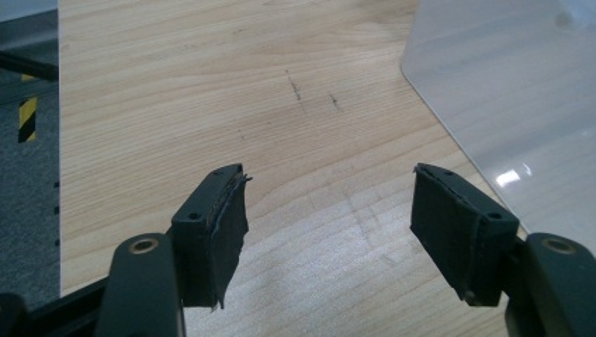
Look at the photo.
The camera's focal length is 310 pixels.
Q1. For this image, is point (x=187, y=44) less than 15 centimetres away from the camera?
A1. No

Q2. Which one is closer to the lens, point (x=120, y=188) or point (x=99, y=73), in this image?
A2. Point (x=120, y=188)

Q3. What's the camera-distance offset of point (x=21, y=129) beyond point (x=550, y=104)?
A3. 79.8 centimetres

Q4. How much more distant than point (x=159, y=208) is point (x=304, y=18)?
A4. 7.9 centimetres

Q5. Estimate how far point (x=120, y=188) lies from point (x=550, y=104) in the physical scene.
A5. 21.2 centimetres

